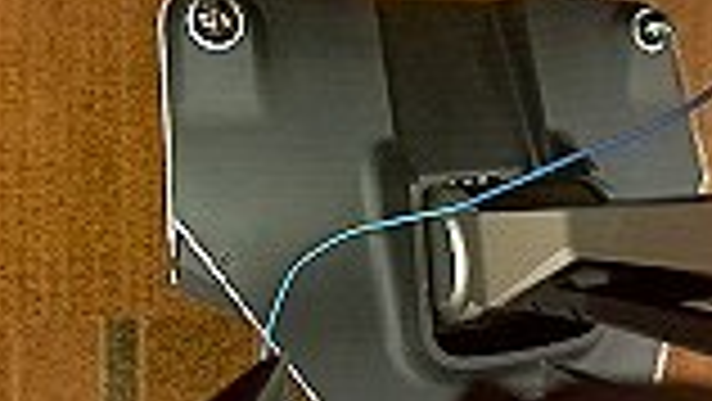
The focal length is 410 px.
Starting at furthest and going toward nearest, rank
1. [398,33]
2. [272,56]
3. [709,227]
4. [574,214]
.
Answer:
[398,33]
[272,56]
[574,214]
[709,227]

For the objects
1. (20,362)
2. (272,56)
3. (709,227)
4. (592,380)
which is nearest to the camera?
(592,380)

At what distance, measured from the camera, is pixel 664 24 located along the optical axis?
1.763 ft

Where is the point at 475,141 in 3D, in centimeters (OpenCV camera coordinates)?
(14.3, -7.1, 49.5)

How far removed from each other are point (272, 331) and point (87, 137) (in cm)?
46.1

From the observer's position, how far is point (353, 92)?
1.412 ft

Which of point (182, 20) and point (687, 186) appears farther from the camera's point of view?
point (687, 186)

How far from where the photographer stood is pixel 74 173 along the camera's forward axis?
612 mm

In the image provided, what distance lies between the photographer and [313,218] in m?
0.411

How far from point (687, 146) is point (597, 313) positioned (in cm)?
42.1

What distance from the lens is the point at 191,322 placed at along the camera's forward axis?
0.647m

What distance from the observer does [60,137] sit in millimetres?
610

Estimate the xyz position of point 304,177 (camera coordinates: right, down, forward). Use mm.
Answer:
(-53, -23, 413)

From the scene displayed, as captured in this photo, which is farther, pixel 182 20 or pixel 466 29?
pixel 466 29

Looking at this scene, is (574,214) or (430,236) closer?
(574,214)

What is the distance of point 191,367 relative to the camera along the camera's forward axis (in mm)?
646

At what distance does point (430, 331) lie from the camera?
1.270 feet

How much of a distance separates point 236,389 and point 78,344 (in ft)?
2.153

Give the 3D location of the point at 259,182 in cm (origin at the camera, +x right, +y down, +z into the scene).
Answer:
(-9.6, -1.8, 40.3)

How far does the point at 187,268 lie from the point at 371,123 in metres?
0.231

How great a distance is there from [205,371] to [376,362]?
1.244ft

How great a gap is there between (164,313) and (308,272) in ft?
1.194

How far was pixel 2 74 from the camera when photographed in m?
0.594
